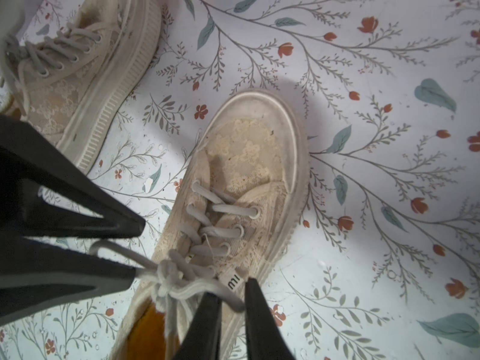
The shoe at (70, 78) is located 251 millimetres from the end effector's fingertips.
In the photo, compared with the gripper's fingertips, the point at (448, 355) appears lower.
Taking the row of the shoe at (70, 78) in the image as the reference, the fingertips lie below it.
